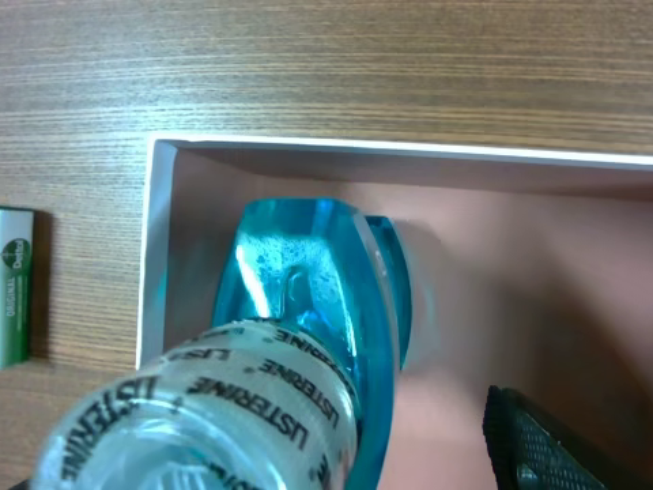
Of the surface at (x=630, y=406) and the surface at (x=206, y=115), the lower depth value goes to the surface at (x=630, y=406).
In this image, the depth of the surface at (x=499, y=353) is roughly 20 centimetres.
From the lens, the surface at (x=18, y=328) is about 25 centimetres away.
